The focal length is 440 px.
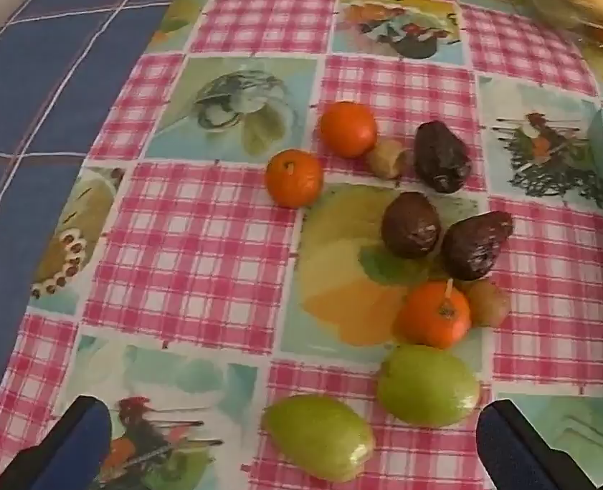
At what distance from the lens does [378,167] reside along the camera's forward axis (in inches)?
10.80

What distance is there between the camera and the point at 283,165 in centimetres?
25.9

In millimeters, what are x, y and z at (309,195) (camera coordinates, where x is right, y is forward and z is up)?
(5, 263, 29)

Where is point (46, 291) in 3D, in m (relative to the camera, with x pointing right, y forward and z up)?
(-0.171, 0.259, -0.029)

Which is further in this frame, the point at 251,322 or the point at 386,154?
the point at 386,154

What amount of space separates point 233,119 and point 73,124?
0.477ft

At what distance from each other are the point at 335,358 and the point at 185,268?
0.344ft

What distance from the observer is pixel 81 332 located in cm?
24.4

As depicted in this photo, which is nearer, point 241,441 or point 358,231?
point 241,441

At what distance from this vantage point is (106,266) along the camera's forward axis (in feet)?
0.869

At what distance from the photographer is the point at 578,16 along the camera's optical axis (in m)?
0.330

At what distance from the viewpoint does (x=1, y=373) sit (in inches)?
9.11

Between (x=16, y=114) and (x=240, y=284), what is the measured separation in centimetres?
30.0

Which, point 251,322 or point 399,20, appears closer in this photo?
point 251,322

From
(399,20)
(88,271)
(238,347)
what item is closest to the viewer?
(238,347)

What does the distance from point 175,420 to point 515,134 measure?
30.6cm

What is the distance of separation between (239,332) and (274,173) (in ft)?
0.313

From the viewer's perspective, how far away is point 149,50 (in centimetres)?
37.0

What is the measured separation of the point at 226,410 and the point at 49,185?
0.731 feet

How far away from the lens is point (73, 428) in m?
0.081

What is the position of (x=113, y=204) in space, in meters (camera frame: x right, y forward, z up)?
(-0.131, 0.288, 0.030)

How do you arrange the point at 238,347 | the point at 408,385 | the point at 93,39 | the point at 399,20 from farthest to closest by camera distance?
the point at 93,39
the point at 399,20
the point at 238,347
the point at 408,385

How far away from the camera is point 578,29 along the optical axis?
357 mm
